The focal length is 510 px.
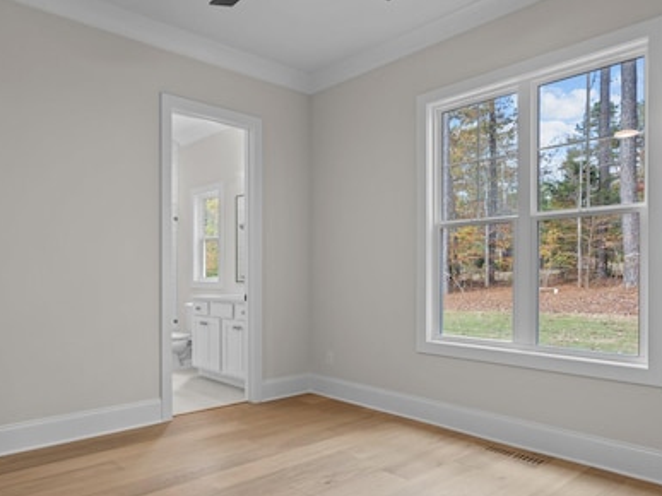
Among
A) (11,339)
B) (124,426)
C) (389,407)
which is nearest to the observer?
(11,339)

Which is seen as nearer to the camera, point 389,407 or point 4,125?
point 4,125

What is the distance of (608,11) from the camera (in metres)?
3.19

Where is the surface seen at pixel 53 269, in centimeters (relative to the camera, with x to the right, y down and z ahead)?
(-180, 14, 307)

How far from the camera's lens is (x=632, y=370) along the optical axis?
3.01 m

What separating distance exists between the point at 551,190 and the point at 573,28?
0.96 meters

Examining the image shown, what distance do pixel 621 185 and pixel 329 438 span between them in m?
2.34

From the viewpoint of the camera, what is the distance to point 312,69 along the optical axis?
473 centimetres

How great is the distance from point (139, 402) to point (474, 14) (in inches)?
142

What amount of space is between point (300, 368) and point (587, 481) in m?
2.48

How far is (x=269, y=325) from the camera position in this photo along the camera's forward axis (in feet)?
14.6

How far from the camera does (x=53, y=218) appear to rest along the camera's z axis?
10.1 feet

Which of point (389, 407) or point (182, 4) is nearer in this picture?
point (182, 4)

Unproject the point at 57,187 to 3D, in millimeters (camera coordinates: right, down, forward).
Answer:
(-1782, -395, 3108)

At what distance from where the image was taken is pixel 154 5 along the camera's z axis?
3.40 metres

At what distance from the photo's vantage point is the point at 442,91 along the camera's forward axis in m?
3.90

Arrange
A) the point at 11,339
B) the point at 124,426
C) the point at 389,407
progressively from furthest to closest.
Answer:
the point at 389,407
the point at 124,426
the point at 11,339

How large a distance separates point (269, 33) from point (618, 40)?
89.3 inches

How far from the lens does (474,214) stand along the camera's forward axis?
384 cm

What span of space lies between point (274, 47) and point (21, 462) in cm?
351

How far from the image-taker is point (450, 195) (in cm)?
398

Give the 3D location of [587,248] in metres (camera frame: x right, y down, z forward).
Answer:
(1.51, 0.01, 3.29)

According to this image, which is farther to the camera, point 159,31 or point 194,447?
point 159,31
